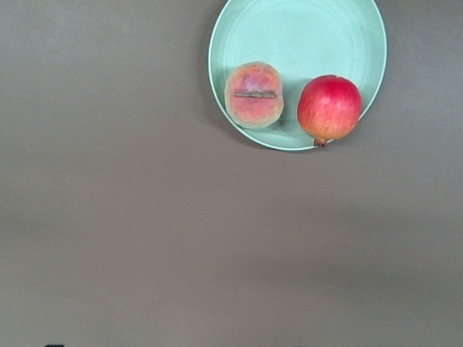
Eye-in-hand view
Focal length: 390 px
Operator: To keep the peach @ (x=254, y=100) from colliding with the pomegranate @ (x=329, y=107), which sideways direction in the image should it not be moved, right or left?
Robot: right
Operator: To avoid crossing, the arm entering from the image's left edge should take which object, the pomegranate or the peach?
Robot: the peach
